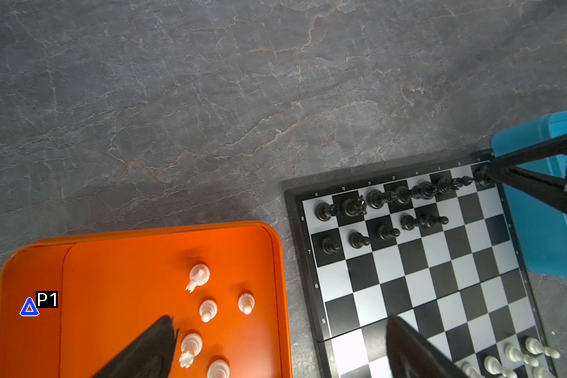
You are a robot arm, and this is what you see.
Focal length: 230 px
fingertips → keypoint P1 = 19.0 cm.
